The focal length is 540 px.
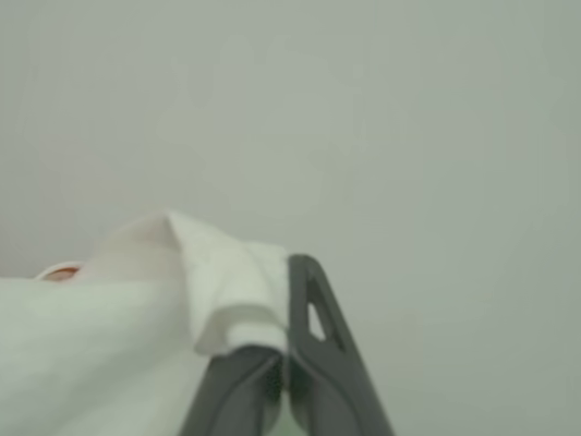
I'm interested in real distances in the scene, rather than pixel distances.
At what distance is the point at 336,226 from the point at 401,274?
48 millimetres

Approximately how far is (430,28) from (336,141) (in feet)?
0.252

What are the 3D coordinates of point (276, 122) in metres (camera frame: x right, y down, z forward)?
(-0.008, -0.054, 0.303)

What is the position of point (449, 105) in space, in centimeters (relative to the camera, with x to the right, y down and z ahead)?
(8.7, -6.2, 29.4)

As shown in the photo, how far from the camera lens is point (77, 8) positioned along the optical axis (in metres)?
0.296

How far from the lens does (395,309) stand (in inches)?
12.51

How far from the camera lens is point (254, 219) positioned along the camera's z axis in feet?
1.023

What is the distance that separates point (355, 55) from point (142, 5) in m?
0.120

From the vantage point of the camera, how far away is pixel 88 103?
0.310m

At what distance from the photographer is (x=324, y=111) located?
30.1 centimetres

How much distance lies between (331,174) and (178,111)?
95 mm

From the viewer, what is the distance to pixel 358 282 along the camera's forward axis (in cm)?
31.7

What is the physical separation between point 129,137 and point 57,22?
0.074 m

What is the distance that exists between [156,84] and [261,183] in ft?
0.267

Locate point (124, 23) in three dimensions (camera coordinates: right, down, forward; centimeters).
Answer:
(-9.2, -10.8, 29.6)

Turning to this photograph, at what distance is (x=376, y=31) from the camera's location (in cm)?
29.0

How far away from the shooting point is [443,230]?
30.7 cm

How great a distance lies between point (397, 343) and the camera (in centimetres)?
32.1
